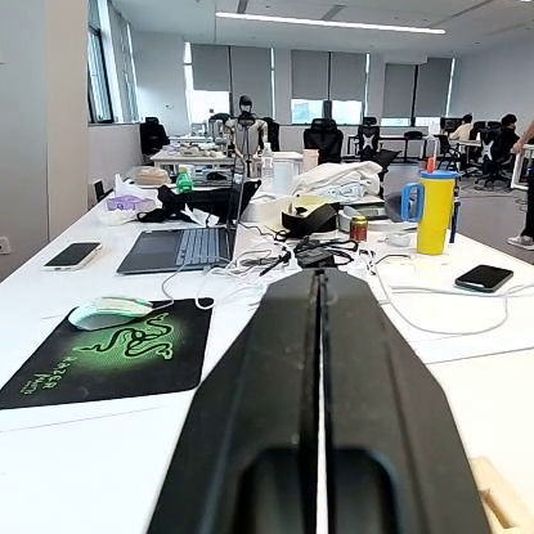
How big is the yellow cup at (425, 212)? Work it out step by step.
True size ≈ 20.1 cm
Edges: (420, 252), (431, 173)
Apparent size = √((431 - 420)² + (252 - 173)²) = 80 px
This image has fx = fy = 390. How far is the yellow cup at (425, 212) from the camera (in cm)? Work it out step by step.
Distance from the camera = focal length · true size / apparent size = 390 · 20.1 / 80 = 98.0 cm
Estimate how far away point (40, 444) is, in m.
0.41
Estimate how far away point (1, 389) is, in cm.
48.9
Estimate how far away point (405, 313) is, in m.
0.69
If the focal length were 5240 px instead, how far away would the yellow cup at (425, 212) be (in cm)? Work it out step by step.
Distance from the camera = focal length · true size / apparent size = 5240 · 20.1 / 80 = 1316.6 cm
